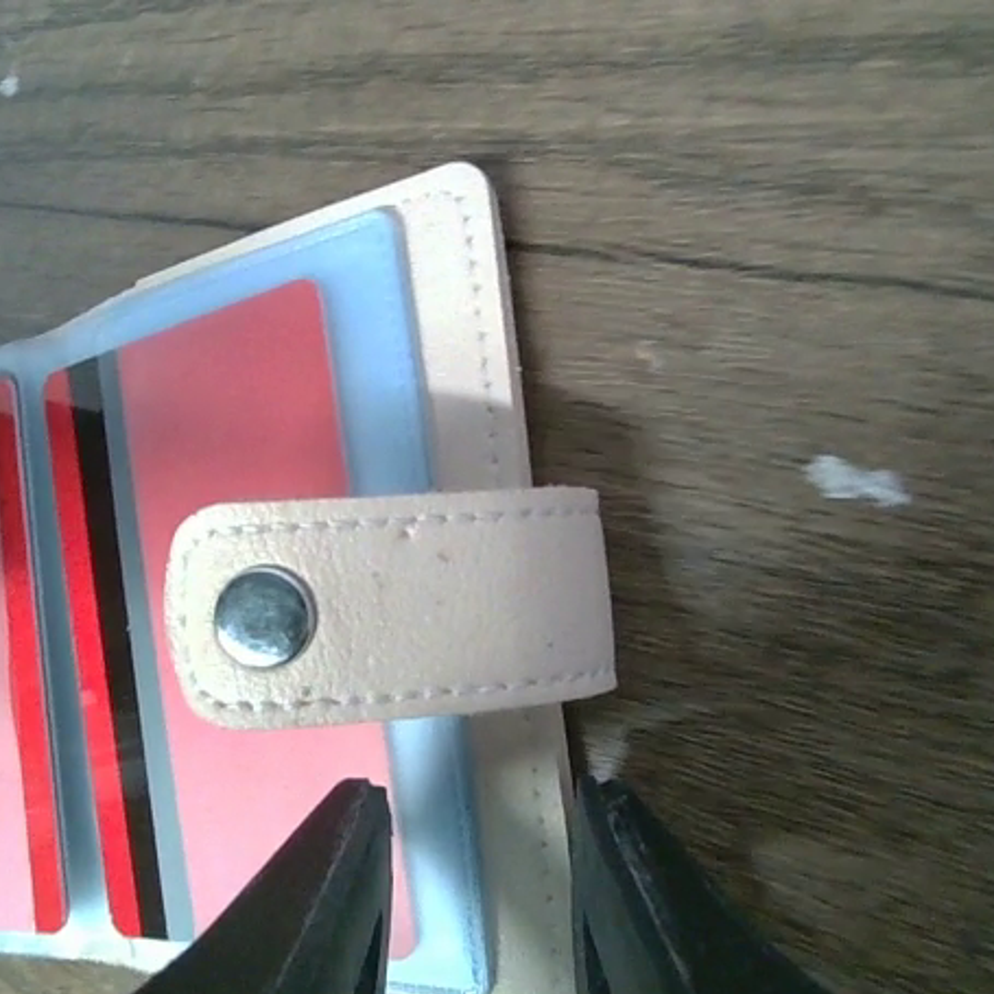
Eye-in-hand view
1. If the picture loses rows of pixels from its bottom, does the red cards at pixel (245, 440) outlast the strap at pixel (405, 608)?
yes
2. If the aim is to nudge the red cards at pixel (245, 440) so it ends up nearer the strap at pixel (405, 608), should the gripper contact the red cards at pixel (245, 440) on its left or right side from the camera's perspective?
left
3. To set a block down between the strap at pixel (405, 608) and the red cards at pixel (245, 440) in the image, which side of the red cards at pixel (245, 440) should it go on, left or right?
right
